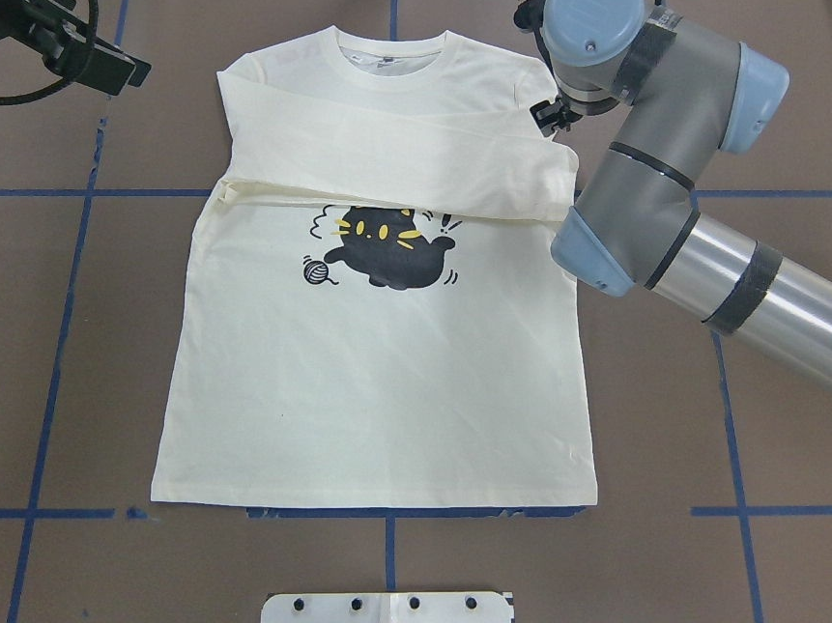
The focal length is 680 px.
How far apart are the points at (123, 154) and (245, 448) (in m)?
0.437
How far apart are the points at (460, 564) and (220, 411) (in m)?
0.322
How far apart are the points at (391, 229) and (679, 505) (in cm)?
47.2
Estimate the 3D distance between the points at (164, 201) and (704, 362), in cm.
71.6
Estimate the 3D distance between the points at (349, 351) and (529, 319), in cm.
22.5
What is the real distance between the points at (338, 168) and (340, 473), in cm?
39.2
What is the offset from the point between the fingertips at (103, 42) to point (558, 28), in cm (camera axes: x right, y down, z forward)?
36.2, -0.3, -2.0
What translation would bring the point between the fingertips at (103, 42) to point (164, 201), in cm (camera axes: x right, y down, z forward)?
-7.7, 9.1, 34.7
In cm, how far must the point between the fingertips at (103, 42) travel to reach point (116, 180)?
38.6
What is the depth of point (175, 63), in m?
0.972
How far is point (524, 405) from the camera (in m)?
0.795
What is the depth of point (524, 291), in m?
0.850
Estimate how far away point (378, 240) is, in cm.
87.1
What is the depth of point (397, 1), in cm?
101.7
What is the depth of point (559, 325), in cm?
83.2
